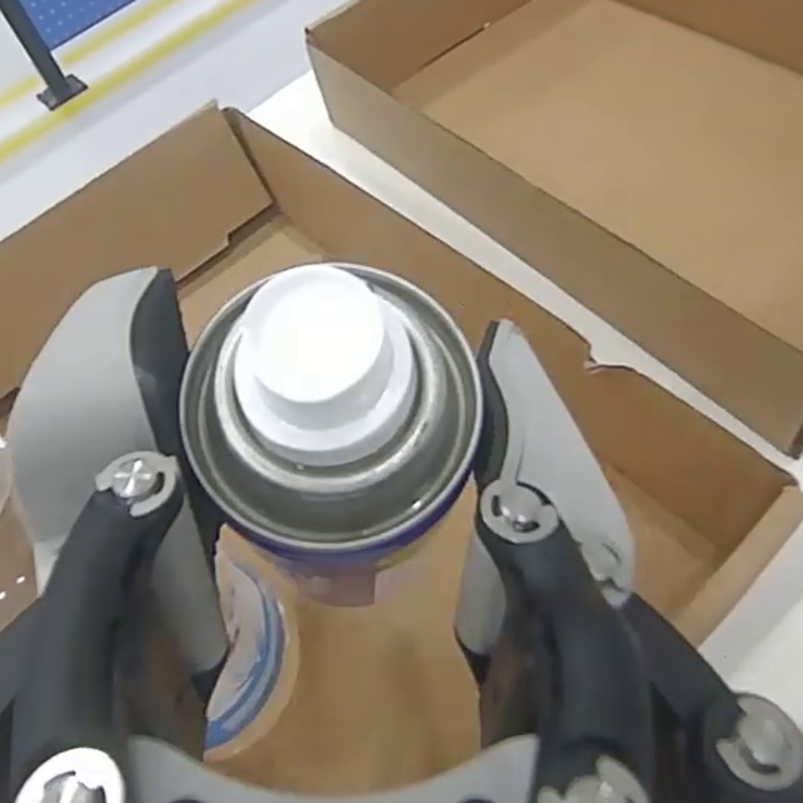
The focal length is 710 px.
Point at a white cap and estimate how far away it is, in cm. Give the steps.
Pixel: (322, 359)
Edge pixels: (325, 264), (325, 464)
Size in pixels = 464 - 264 = 200 px
Actual size ≈ 2.9 cm
Distance = focal length · actual size / size in pixels = 710 · 2.9 / 200 = 10.3 cm
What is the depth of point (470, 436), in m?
0.106
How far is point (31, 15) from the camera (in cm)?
206.2
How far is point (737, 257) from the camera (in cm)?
32.7
